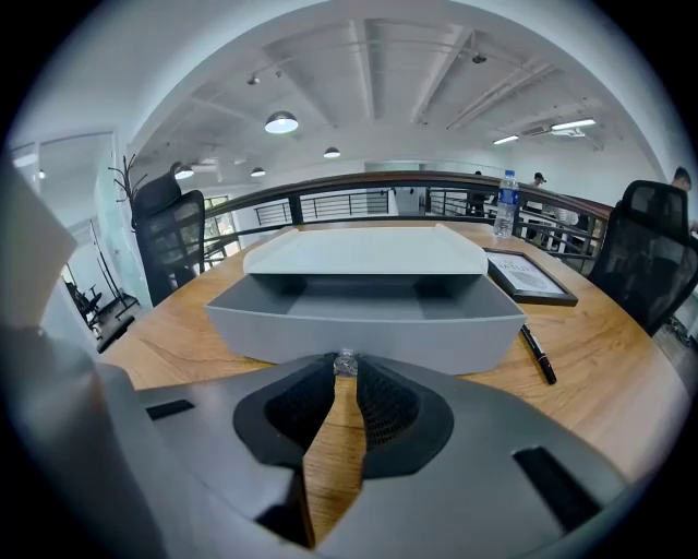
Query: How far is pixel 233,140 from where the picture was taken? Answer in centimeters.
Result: 326.6 cm
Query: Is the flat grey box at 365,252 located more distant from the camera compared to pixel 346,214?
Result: No
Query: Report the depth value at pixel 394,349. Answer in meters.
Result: 0.110 m
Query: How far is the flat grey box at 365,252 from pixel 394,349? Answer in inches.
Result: 4.2 in
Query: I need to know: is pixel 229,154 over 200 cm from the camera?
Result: Yes
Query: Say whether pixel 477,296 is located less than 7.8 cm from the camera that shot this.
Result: No
